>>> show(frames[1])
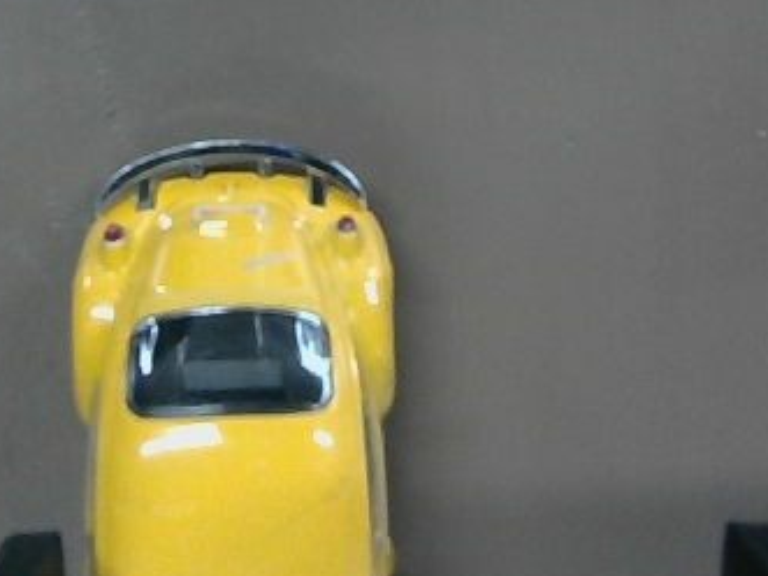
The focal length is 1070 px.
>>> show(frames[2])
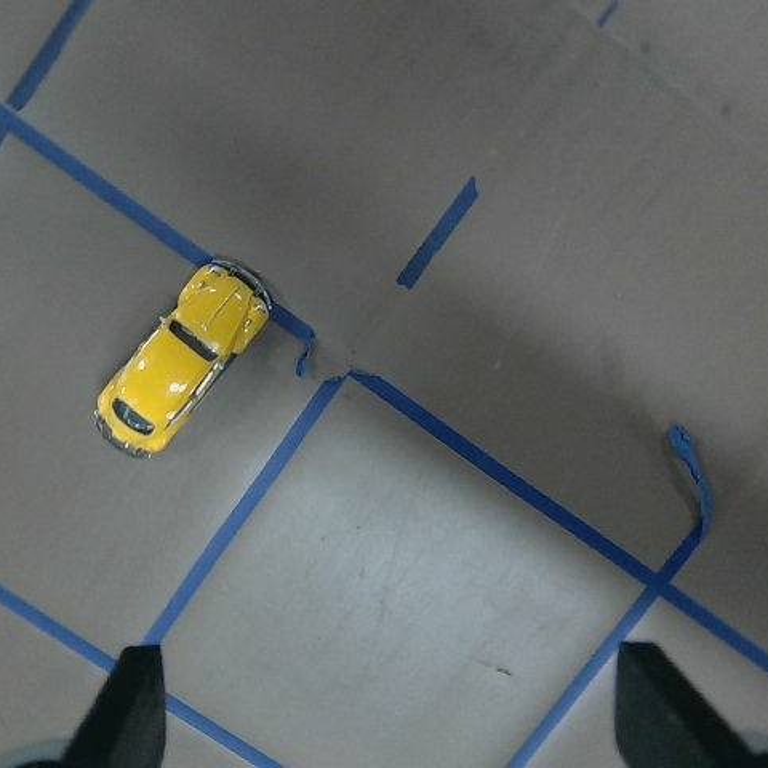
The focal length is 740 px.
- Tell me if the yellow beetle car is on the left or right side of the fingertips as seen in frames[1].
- Left
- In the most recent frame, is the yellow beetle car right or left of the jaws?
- Left
